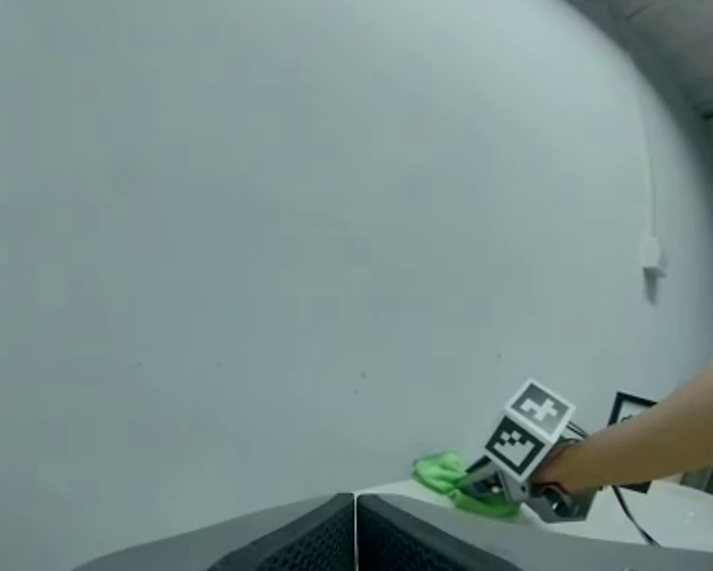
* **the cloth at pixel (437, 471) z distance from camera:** 35.9 centimetres.
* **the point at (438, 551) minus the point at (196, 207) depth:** -32.2 centimetres.
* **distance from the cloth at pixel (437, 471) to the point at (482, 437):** 13.9 centimetres.
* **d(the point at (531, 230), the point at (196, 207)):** 56.1 centimetres.
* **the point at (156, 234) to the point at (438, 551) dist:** 45.1 centimetres.
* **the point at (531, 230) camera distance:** 50.8 centimetres.
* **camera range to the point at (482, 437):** 44.6 centimetres.
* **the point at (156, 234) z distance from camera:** 35.8 centimetres.
